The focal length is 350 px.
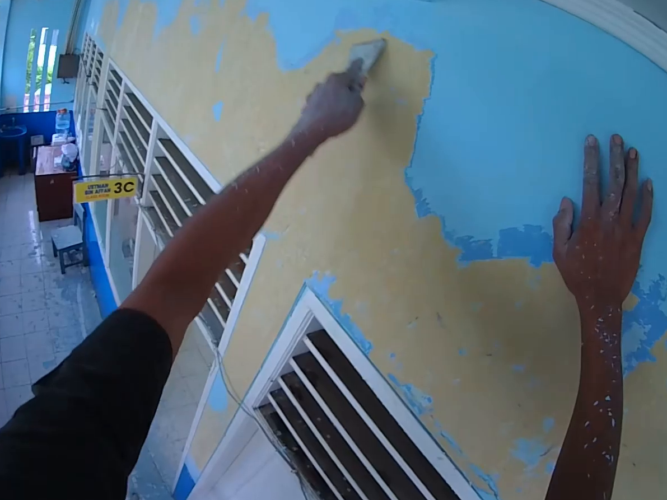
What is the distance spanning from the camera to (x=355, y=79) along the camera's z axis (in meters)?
0.455

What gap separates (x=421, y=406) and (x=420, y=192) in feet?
1.079

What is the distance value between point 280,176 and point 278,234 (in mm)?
351

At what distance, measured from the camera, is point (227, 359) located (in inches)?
37.84

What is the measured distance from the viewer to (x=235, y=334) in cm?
90.2

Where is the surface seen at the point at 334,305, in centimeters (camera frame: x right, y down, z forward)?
(0.2, 10.1, 62.4)

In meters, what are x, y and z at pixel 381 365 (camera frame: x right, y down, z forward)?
(0.085, 0.192, 0.558)

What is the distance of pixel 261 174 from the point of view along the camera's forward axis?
1.160ft

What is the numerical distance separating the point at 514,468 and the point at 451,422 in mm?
134

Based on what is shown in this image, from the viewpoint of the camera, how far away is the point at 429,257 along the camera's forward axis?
1.574 ft

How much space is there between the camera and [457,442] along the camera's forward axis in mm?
451

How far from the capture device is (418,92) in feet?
1.497

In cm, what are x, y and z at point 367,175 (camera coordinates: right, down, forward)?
(5.6, -11.6, 53.7)

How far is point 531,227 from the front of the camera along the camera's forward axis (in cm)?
37.8

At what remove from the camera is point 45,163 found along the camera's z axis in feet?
12.765

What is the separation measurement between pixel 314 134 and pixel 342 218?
0.219 m
